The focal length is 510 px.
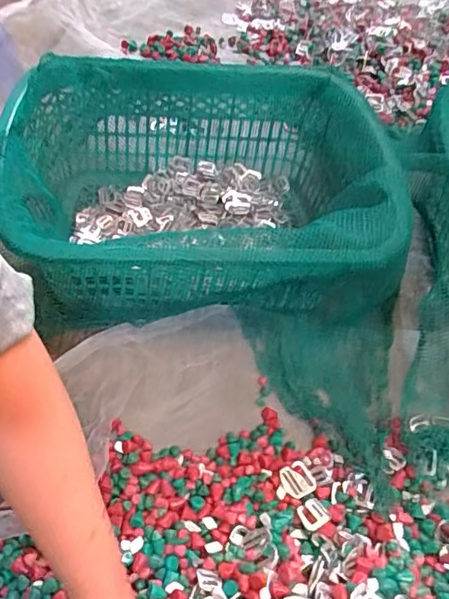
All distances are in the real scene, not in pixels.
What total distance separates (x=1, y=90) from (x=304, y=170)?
54.2 centimetres

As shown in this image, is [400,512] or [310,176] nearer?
[400,512]

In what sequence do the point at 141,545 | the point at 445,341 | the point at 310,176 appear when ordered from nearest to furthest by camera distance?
the point at 141,545, the point at 445,341, the point at 310,176

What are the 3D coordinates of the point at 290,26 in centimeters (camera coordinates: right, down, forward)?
(13.5, -57.9, 114.2)

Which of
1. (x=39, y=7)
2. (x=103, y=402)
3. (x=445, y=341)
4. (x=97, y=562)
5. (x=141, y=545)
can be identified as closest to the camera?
(x=97, y=562)

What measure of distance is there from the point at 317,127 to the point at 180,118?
0.198 m

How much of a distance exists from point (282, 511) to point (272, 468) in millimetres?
54

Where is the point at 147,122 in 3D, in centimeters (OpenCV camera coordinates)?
(-11.3, -25.3, 74.3)

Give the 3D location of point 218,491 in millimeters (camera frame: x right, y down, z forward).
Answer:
(-8, 197, 519)

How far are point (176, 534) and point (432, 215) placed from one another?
1.692ft

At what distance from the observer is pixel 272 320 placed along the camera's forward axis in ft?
2.152

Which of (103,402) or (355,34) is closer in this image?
(103,402)

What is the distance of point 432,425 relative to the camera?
1.964 ft

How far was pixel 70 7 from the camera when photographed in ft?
3.418

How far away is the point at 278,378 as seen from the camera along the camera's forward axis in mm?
624

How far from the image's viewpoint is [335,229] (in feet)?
1.747

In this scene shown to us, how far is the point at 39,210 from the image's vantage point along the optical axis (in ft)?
1.917

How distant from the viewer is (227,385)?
0.595 m

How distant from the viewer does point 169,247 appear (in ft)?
1.673

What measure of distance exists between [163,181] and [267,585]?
54.8 centimetres

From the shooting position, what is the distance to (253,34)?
1.133 metres

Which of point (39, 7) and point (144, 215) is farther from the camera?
point (39, 7)
